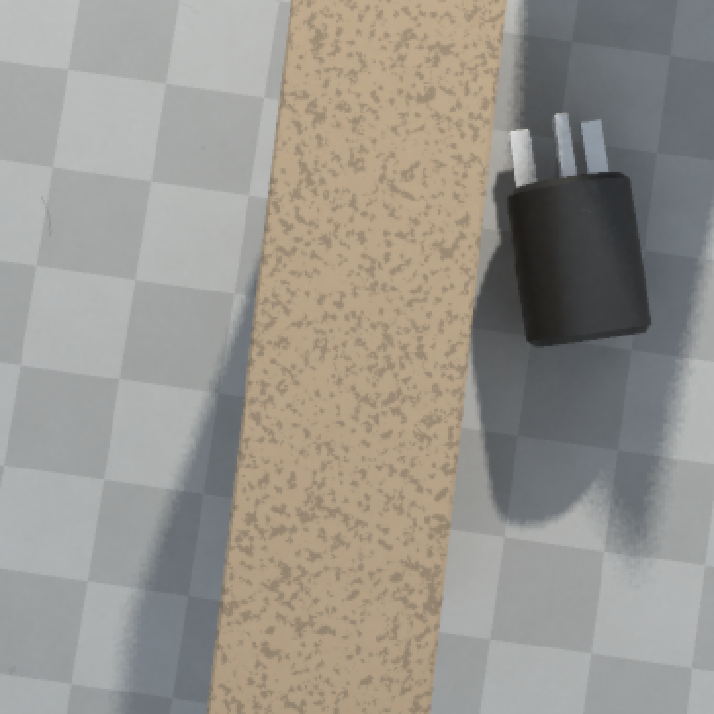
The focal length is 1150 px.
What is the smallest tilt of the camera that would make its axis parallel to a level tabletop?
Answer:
roughly 85 deg
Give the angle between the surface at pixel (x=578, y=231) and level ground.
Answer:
roughly 2 deg
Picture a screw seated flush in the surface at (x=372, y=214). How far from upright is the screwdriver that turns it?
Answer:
roughly 0 deg
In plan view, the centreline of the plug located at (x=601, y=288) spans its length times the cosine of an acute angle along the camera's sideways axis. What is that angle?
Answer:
roughly 82 deg
